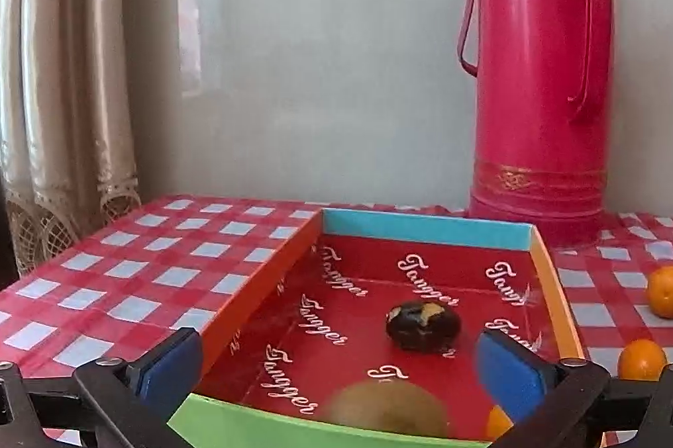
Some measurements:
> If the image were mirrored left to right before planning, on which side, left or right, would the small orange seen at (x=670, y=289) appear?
left
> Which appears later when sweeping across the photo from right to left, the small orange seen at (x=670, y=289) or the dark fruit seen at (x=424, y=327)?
the dark fruit
